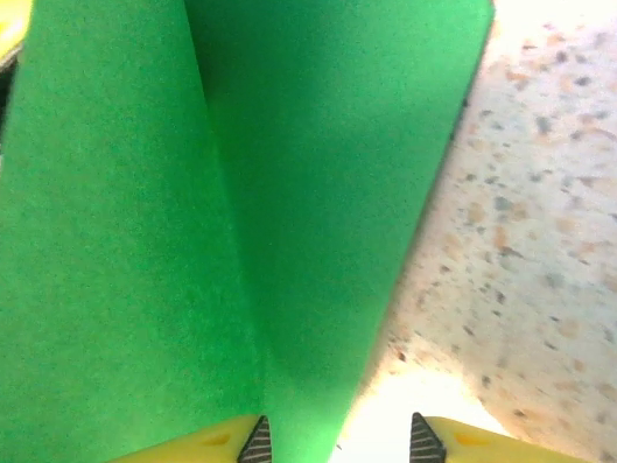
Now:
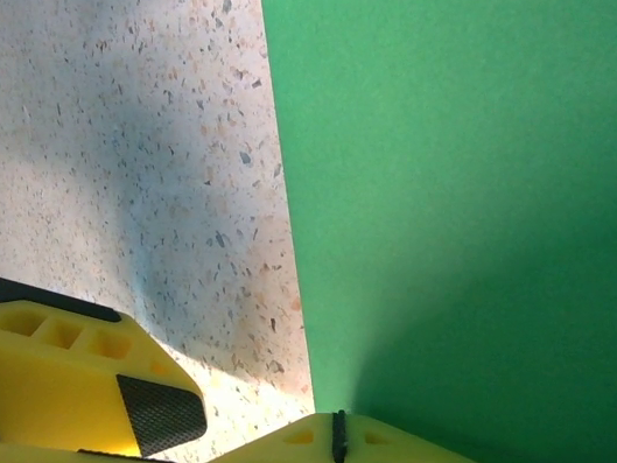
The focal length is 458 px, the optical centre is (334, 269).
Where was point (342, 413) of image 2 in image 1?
on the gripper
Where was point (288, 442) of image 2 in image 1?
on the gripper
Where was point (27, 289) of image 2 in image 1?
moved
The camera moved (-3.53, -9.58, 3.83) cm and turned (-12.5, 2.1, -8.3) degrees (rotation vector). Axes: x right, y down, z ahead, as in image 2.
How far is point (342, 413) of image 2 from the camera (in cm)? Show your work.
Same point in image 1: it moves with the camera, so can't triangulate
Depth by eye ≈ 8.9 cm
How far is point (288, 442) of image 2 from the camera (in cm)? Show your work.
Same point in image 1: it moves with the camera, so can't triangulate
Depth by eye ≈ 7.7 cm
